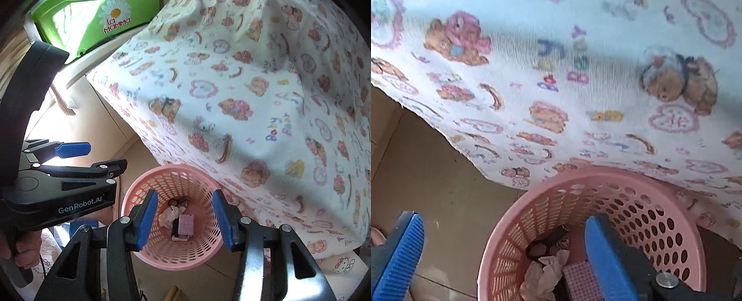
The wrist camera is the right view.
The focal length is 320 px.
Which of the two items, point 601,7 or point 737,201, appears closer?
point 601,7

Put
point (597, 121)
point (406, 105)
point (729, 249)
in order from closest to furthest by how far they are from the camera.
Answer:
point (597, 121) < point (406, 105) < point (729, 249)

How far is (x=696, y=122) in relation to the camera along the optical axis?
5.49 inches

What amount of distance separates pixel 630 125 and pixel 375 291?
0.14 meters

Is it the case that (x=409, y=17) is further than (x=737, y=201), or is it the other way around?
(x=737, y=201)

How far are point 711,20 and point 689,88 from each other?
0.165 feet

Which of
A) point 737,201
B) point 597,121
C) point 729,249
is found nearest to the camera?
point 597,121

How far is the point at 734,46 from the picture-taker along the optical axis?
0.14 metres

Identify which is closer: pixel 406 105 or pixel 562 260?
pixel 406 105

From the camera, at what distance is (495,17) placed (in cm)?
12.3

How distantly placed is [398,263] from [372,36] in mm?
112

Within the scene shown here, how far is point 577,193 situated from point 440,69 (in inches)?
9.94

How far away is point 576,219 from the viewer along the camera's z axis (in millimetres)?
479

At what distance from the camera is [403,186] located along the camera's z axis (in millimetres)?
504

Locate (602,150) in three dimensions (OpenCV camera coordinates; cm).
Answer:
(3.4, 0.0, 22.8)

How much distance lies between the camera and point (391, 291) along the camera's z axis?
0.07m

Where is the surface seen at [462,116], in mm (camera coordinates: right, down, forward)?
(-70, -26, 226)

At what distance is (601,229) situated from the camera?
0.11 meters

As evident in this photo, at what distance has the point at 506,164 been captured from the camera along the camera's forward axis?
38.9 cm

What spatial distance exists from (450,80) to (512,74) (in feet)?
0.15

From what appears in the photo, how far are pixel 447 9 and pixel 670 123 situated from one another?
11.8 cm

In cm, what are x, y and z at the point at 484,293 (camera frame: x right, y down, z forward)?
(-6.3, 13.7, 27.1)

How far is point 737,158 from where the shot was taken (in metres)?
0.16
